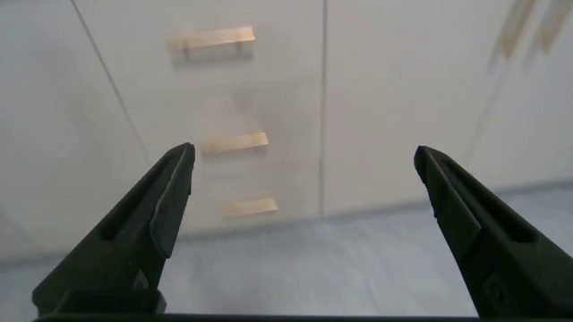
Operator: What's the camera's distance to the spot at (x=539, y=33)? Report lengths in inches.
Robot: From the viewpoint of this photo, the spot at (x=539, y=33) is 23.5 in away.
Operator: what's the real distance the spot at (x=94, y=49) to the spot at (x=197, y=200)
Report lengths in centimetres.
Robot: Going straight from the spot at (x=94, y=49) to the spot at (x=197, y=200) covers 42.7 cm.
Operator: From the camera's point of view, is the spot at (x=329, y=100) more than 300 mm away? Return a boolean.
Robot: true
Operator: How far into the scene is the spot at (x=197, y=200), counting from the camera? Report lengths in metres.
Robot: The z-distance from the camera to the spot at (x=197, y=200) is 0.788 m.
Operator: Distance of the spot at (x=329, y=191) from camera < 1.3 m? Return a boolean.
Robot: true
